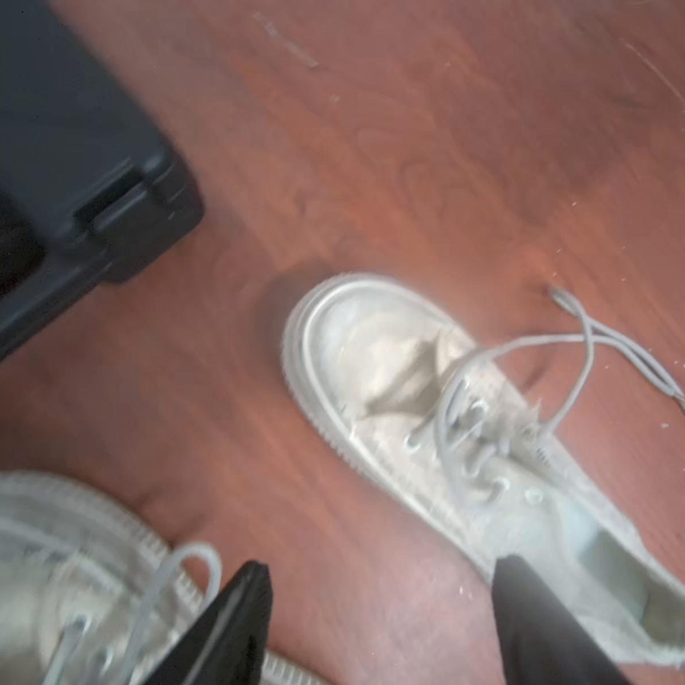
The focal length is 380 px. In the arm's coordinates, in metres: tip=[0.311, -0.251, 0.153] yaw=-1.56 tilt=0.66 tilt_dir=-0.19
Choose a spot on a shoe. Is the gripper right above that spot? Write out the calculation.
Shoe: pixel (407, 398)
Going straight down, the gripper lands at: (351, 486)
Offset right in the image ~ 0.026 m
Offset up in the image ~ 0.047 m
Image right, in the arm's axes = (cos(yaw), sin(yaw)) = (cos(-1.56), sin(-1.56)) = (0.011, -1.000)
Image up, in the arm's axes = (-sin(yaw), cos(yaw)) = (1.000, 0.011)
Move = offset right * image right + offset up * image up = 0.026 * (0.011, -1.000) + 0.047 * (1.000, 0.011) = (0.047, -0.025) m
Target = tip + move = (0.311, -0.251) + (0.047, -0.025) = (0.358, -0.276) m
Distance to move = sqrt(0.047**2 + (-0.025)**2) = 0.053 m
Lined up (within 0.02 m)? 0.053 >= 0.02, so no
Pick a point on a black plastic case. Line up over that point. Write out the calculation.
Black plastic case: pixel (19, 189)
Going straight down, the gripper lands at: (351, 486)
Offset right in the image ~ -0.148 m
Offset up in the image ~ 0.127 m
Image right, in the arm's axes = (cos(yaw), sin(yaw)) = (cos(-1.56), sin(-1.56)) = (0.011, -1.000)
Image up, in the arm's axes = (-sin(yaw), cos(yaw)) = (1.000, 0.011)
Move = offset right * image right + offset up * image up = -0.148 * (0.011, -1.000) + 0.127 * (1.000, 0.011) = (0.125, 0.149) m
Target = tip + move = (0.311, -0.251) + (0.125, 0.149) = (0.436, -0.102) m
Distance to move = sqrt(0.125**2 + 0.149**2) = 0.194 m
Already lined up (within 0.02 m)? 0.194 >= 0.02, so no
